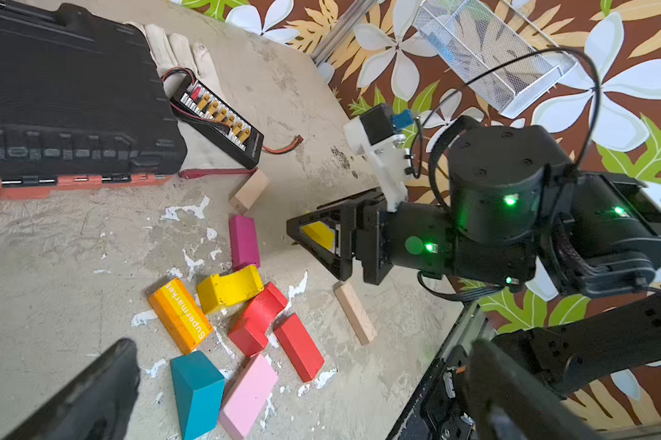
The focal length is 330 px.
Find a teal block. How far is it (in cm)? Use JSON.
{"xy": [197, 377], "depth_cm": 26.9}
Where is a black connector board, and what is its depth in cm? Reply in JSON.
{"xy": [226, 128], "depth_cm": 45.1}
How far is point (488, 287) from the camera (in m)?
0.29
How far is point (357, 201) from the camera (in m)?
0.29
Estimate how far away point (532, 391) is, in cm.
7.2
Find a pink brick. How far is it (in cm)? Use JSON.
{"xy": [243, 404], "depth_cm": 28.8}
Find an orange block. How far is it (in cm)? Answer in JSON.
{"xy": [177, 309], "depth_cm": 29.6}
